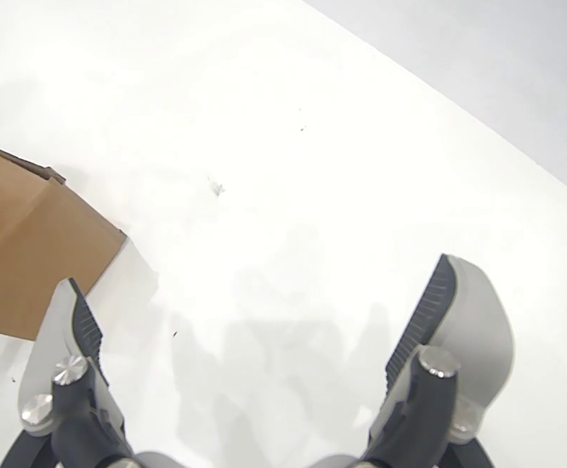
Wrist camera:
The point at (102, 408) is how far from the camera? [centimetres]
6.7cm
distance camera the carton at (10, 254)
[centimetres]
14.1cm
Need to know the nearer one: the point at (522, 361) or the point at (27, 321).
The point at (27, 321)
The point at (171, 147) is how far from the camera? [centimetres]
26.2cm
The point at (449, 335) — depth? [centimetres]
7.9cm
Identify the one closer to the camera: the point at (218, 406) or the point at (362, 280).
The point at (218, 406)
